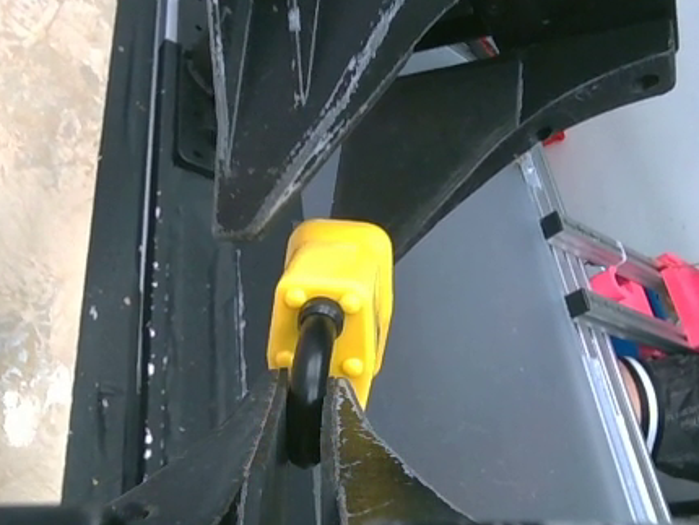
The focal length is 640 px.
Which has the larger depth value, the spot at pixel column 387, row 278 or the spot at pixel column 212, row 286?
The spot at pixel column 212, row 286
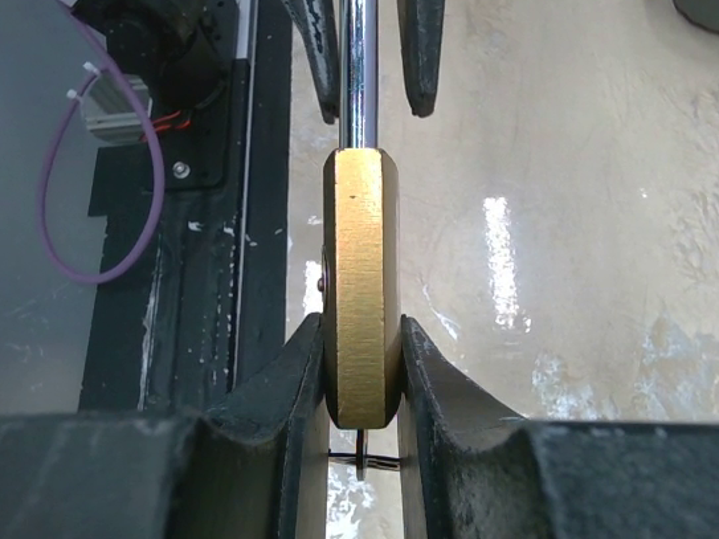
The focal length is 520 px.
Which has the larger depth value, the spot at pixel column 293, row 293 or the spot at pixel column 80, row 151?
The spot at pixel column 80, row 151
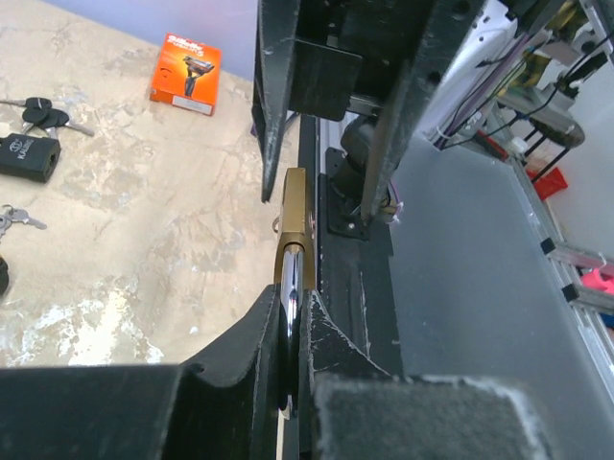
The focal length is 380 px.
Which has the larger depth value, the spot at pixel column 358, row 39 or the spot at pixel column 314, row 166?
The spot at pixel column 314, row 166
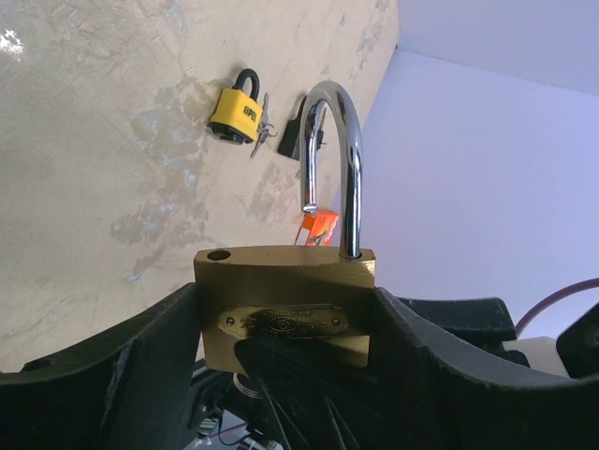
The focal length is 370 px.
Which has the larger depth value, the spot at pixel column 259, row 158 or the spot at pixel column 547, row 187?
The spot at pixel column 547, row 187
